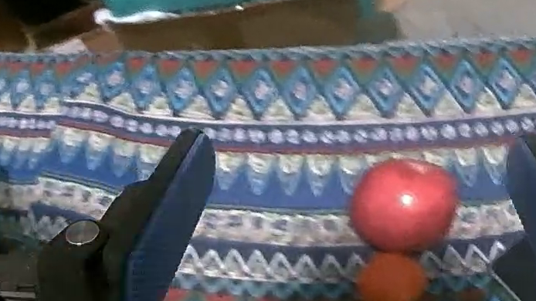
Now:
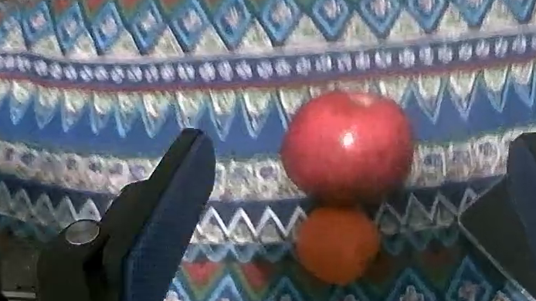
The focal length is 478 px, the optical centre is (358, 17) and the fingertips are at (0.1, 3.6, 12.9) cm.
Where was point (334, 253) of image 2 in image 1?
[387, 292]
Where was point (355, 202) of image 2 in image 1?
[406, 251]
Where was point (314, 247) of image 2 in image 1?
[371, 287]
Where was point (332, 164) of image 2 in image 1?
[394, 221]
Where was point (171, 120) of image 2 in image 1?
[242, 176]
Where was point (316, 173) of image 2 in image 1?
[381, 228]
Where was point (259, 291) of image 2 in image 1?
out of view
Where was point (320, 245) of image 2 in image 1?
[376, 286]
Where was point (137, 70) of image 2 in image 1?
[211, 131]
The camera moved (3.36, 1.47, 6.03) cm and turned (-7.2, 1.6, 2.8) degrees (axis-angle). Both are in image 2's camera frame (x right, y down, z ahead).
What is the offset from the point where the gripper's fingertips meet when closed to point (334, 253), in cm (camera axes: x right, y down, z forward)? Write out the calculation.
Same point in image 1: (387, 292)
Lens distortion: too large to triangulate
Depth by eye ≈ 22.7 cm
Right of the camera ≈ -1.3 cm
Down from the camera ≈ 12.3 cm
Offset = (right, down, depth) - fingertips = (-1.3, 12.3, 22.7) - (0.1, 3.6, 12.9) = (-1.4, 8.7, 9.8) cm
Between the fingers? no
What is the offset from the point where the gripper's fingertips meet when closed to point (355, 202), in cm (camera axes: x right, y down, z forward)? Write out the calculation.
Same point in image 1: (406, 251)
Lens distortion: too large to triangulate
Depth by eye ≈ 24.6 cm
Right of the camera ≈ -0.2 cm
Down from the camera ≈ 10.1 cm
Offset = (right, down, depth) - fingertips = (-0.2, 10.1, 24.6) - (0.1, 3.6, 12.9) = (-0.3, 6.5, 11.7) cm
Between the fingers? no
